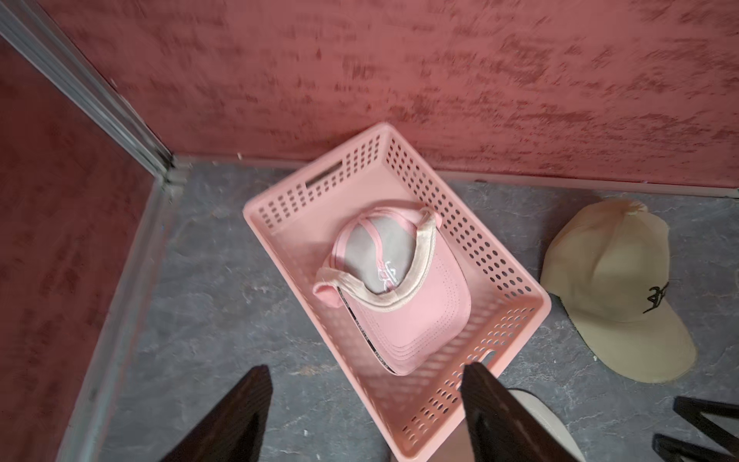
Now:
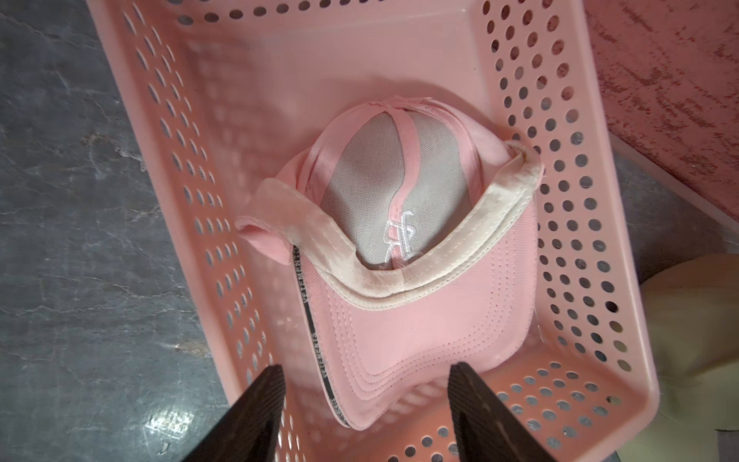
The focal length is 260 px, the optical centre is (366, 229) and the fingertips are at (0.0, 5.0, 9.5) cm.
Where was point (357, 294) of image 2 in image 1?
[374, 305]
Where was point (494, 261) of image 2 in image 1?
[436, 265]
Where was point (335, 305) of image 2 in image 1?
[365, 313]
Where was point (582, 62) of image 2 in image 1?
[426, 170]
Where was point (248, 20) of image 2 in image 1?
[292, 214]
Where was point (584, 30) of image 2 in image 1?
[416, 154]
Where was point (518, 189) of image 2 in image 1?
[429, 228]
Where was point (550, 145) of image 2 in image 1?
[438, 203]
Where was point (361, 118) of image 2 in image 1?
[348, 230]
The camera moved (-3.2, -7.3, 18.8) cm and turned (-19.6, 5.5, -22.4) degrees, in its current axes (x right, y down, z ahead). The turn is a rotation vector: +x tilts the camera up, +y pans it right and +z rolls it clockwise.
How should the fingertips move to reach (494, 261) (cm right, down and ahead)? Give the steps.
Match in image 1: (436, 265)
Lens distortion: small
With the camera's turn undone = (436, 265) rotated by (19.6, -5.5, 22.4) degrees = (409, 196)
Disparity in x = 409 - 494 = -85 px
Pixels from centre = 409 - 366 = 43 px
Depth = (focal length * move right - pixels from centre * move ahead) / disparity = (260 * (-3.2) - 43 * 18.8) / (-85) = (-832 - 808.4) / (-85) = -1640.4 / (-85) = 19.3 cm
Right of the camera ≈ 9.5 cm
Down from the camera ≈ 2.2 cm
From the fingertips = (right, down, depth) - fingertips = (9.5, 2.2, 19.3) - (0.0, 5.0, 9.5) = (9.5, -2.8, 9.8) cm
Between the fingers? no
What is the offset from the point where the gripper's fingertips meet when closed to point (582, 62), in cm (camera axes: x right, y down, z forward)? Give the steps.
Match in image 1: (426, 170)
Lens distortion: small
With the camera's turn undone = (426, 170) rotated by (19.6, -5.5, 22.4) degrees = (445, 97)
Disparity in x = 445 - 582 = -137 px
Pixels from centre = 445 - 366 = 79 px
Depth = (focal length * move right - pixels from centre * move ahead) / disparity = (260 * (-3.2) - 79 * 18.8) / (-137) = (-832 - 1485.2) / (-137) = -2317.2 / (-137) = 16.9 cm
Right of the camera ≈ 14.1 cm
Down from the camera ≈ -10.2 cm
From the fingertips = (right, down, depth) - fingertips = (14.1, -10.2, 16.9) - (0.0, 5.0, 9.5) = (14.1, -15.2, 7.4) cm
Between the fingers? no
